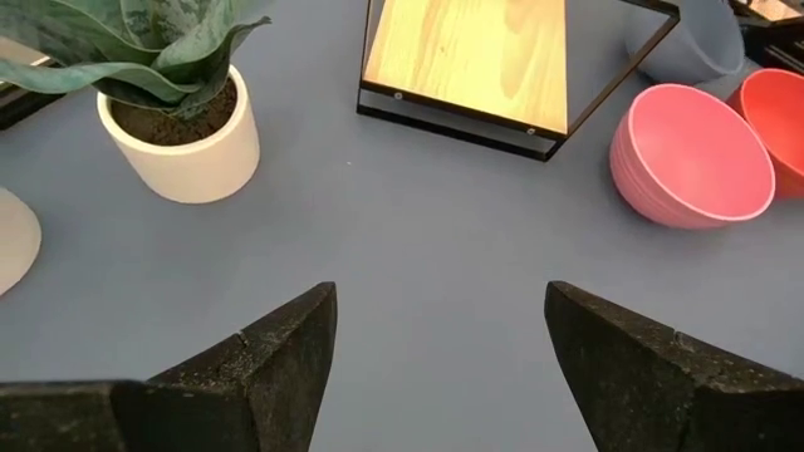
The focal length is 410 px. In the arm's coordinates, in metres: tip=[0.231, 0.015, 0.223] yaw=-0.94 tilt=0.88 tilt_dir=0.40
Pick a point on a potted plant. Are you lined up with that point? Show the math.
Potted plant: at (160, 106)
Where the gripper would land if it went straight down: (341, 394)
Gap right in the image ≈ -0.135 m
Gap up in the image ≈ 0.151 m
Image right, in the arm's axes = (cos(yaw), sin(yaw)) = (cos(-0.94), sin(-0.94)) = (0.590, -0.808)
Image up, in the arm's axes = (-sin(yaw), cos(yaw)) = (0.808, 0.590)
Move = gap right × image right + gap up × image up = -0.135 × (0.590, -0.808) + 0.151 × (0.808, 0.590) = (0.042, 0.198) m
Target = tip + move = (0.231, 0.015) + (0.042, 0.198) = (0.273, 0.213) m
Distance to move = √(0.042² + 0.198²) = 0.202 m
Lined up (within 0.02 m)? 0.202 ≥ 0.02, so no
